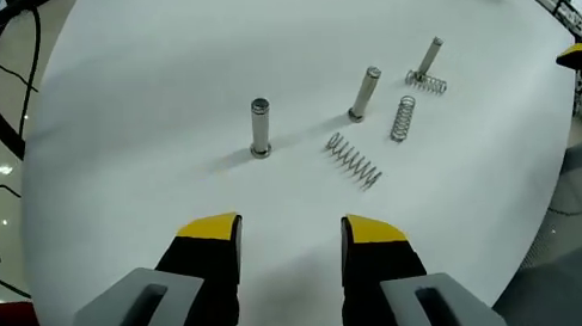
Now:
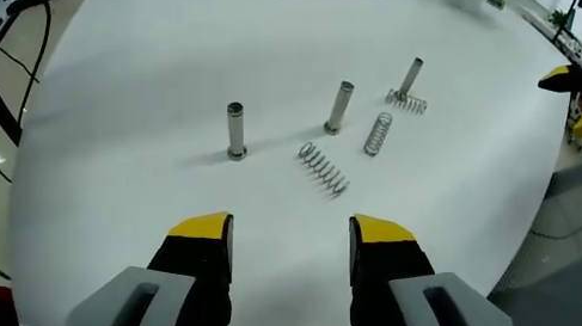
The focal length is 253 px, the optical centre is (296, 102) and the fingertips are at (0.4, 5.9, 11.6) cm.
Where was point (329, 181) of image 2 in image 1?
[360, 172]
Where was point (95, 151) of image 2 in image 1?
[104, 162]
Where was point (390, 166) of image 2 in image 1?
[417, 152]
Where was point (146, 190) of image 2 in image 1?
[167, 200]
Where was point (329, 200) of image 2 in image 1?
[362, 191]
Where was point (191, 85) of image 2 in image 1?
[202, 81]
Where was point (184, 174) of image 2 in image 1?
[207, 179]
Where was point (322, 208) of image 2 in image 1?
[355, 200]
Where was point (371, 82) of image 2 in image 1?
[389, 64]
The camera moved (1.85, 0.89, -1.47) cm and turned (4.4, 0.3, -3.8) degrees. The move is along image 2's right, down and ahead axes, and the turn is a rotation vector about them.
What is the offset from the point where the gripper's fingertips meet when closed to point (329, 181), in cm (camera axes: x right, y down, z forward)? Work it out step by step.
Match in image 1: (360, 172)
Lens distortion: small
Corrected for the turn = (360, 172) rotated by (-4.4, -0.3, 3.8) degrees = (355, 197)
Parallax in x = 355 - 329 = 26 px
Pixels from centre = 355 - 296 = 59 px
Depth = (focal length · move right - pixels from centre · move ahead) / parallax = (253 · 1.85 - 59 · (-1.47)) / 26 = (468.05 - (-86.73)) / 26 = 554.78 / 26 = 21.3 cm
Right of the camera ≈ 2.8 cm
Down from the camera ≈ 7.0 cm
Offset = (right, down, depth) - fingertips = (2.8, 7.0, 21.3) - (0.4, 5.9, 11.6) = (2.4, 1.1, 9.7) cm
Between the fingers? no
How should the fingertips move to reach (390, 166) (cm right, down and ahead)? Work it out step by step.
Match in image 1: (417, 152)
Lens distortion: too large to triangulate
Depth ≈ 22.6 cm
Right of the camera ≈ 9.0 cm
Down from the camera ≈ 6.2 cm
Offset = (right, down, depth) - fingertips = (9.0, 6.2, 22.6) - (0.4, 5.9, 11.6) = (8.6, 0.3, 11.0) cm
Between the fingers? no
